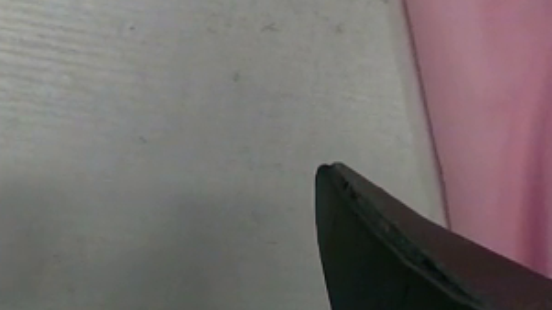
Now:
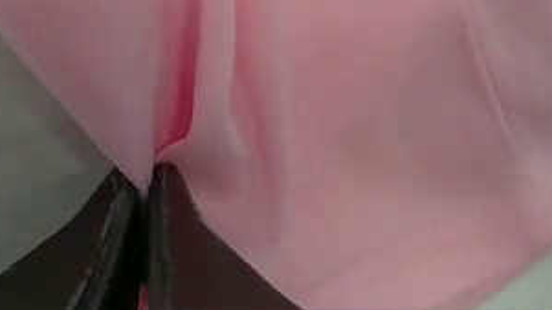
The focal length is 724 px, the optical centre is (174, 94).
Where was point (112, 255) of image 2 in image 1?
on the gripper
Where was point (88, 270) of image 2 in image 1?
on the gripper
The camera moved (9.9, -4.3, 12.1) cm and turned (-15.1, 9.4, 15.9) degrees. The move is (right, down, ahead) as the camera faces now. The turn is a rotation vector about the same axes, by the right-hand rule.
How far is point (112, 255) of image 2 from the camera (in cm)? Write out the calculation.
Match in image 1: it moves with the camera, so can't triangulate
Depth ≈ 9.6 cm
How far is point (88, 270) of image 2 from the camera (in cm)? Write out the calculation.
Match in image 1: it moves with the camera, so can't triangulate
Depth ≈ 8.9 cm
